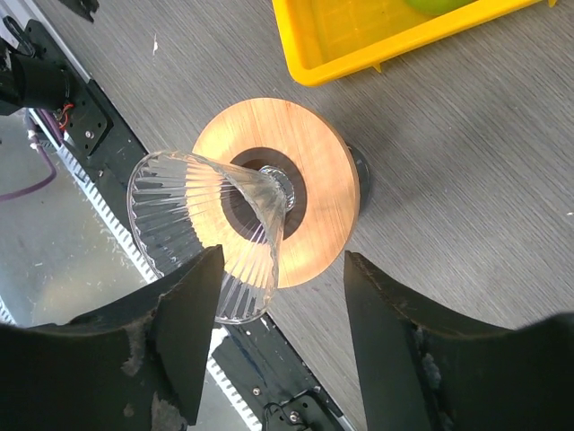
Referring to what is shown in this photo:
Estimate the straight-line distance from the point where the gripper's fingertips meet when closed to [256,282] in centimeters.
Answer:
6.2

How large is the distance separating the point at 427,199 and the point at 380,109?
92 mm

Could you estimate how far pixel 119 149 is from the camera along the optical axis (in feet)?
1.500

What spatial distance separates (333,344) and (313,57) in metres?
0.286

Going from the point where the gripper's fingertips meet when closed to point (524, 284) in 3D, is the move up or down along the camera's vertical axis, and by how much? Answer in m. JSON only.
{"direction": "down", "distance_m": 0.040}

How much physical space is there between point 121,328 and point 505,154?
309 mm

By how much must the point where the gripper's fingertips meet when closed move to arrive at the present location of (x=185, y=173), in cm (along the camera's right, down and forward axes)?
(-5.2, -4.0, 3.8)

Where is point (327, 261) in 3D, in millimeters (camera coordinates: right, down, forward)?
(23, 28, 210)

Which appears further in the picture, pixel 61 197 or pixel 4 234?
pixel 4 234

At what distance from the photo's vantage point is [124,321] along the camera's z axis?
0.071 metres

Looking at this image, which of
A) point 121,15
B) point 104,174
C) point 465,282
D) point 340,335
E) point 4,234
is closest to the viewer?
point 465,282

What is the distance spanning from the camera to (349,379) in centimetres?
37.5

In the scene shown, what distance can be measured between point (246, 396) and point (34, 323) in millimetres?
430

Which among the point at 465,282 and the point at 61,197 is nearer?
the point at 465,282

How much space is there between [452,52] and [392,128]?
0.076 m

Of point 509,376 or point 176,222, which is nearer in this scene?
point 509,376

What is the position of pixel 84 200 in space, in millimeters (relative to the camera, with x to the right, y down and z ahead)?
(-293, -21, 501)

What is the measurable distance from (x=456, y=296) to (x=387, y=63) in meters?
0.217

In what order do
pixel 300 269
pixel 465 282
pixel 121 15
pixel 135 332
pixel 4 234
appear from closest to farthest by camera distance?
pixel 135 332
pixel 300 269
pixel 465 282
pixel 121 15
pixel 4 234

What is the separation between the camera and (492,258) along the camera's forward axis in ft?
0.980

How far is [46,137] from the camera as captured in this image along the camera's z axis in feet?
1.697

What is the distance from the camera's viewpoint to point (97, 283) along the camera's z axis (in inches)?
20.46

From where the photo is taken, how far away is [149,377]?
0.239 ft

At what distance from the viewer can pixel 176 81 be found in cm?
40.5

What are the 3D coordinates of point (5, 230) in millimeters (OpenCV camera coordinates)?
(-486, 26, 598)

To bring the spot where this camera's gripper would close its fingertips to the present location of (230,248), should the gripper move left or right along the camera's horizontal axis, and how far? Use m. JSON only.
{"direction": "left", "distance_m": 0.034}

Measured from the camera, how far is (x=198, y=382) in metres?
0.114
